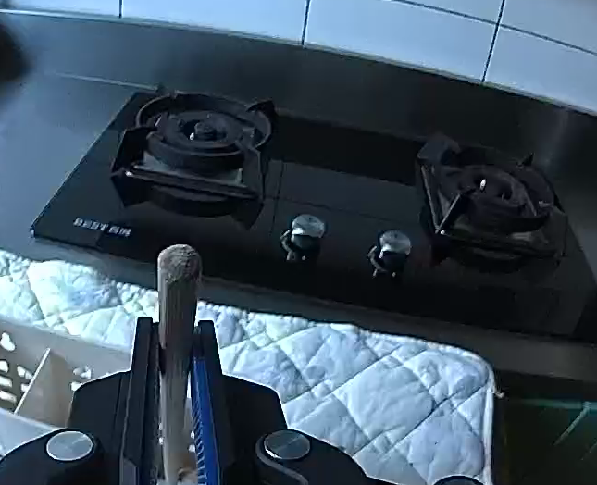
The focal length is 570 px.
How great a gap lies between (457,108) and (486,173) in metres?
0.182

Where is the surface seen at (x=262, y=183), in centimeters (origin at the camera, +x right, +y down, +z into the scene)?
(-4.6, -7.5, 73.0)

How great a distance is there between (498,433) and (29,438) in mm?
410

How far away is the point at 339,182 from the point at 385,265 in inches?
7.21

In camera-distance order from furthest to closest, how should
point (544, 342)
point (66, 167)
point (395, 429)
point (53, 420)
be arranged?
1. point (66, 167)
2. point (544, 342)
3. point (395, 429)
4. point (53, 420)

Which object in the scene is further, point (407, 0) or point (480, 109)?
point (480, 109)

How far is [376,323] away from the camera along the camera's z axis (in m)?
0.612

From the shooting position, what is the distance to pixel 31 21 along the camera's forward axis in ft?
2.946

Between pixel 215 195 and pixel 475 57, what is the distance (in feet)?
1.719

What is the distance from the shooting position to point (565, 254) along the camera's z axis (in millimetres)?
773

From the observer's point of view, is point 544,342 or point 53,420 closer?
point 53,420

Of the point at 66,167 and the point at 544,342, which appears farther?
the point at 66,167

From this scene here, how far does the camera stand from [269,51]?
0.919 m

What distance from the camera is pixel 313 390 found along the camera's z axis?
1.632 ft

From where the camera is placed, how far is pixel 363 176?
0.841 m

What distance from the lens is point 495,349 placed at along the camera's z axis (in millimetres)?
612

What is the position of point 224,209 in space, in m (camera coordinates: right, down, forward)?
(-0.093, -0.041, 0.717)

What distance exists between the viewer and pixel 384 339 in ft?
1.845

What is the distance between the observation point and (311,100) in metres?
0.966

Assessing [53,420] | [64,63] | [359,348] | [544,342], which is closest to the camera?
[53,420]

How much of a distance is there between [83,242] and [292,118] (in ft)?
1.506

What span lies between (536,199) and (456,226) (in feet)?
0.479

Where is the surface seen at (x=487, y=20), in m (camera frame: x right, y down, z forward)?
(0.335, -0.358, 0.878)
